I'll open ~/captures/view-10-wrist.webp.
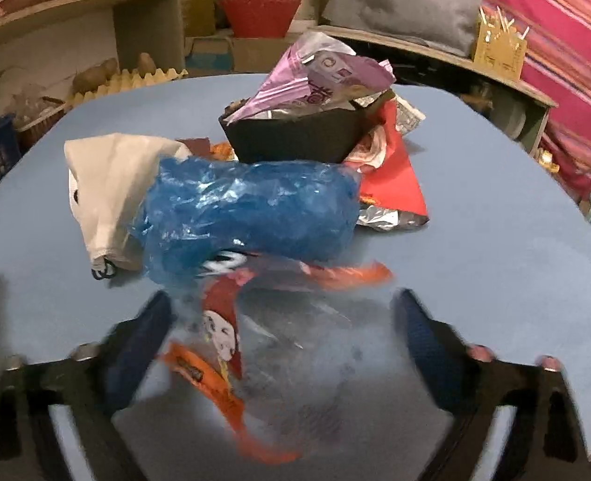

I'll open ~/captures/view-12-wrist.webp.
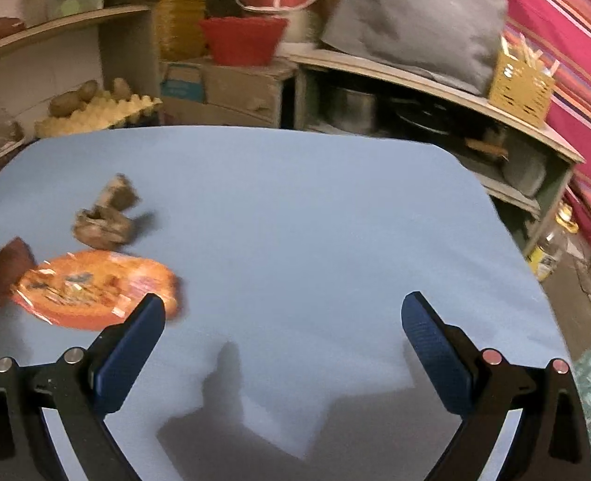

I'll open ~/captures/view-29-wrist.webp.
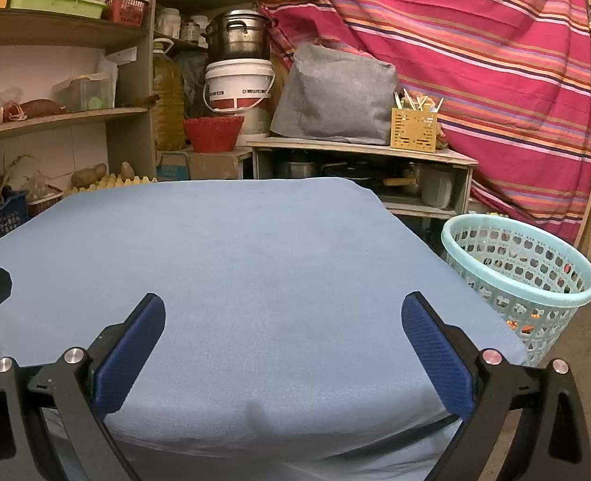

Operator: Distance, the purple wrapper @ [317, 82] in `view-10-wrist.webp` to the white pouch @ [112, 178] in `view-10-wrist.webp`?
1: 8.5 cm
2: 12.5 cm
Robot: 2: 12.5 cm
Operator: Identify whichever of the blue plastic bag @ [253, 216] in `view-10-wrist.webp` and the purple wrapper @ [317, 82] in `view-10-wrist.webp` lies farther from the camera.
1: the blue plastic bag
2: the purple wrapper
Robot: 2: the purple wrapper
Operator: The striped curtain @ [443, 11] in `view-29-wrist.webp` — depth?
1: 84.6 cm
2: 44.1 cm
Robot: 1: 84.6 cm
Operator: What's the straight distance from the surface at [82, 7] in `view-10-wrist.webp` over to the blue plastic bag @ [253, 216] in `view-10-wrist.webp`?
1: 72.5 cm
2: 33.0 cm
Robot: 1: 72.5 cm
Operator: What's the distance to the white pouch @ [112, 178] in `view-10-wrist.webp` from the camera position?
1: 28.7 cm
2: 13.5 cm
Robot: 2: 13.5 cm
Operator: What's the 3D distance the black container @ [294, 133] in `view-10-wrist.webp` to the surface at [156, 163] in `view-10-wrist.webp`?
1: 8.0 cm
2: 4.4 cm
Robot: 1: 8.0 cm
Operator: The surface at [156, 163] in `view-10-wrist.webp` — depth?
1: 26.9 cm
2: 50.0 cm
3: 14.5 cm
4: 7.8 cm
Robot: 3: 14.5 cm
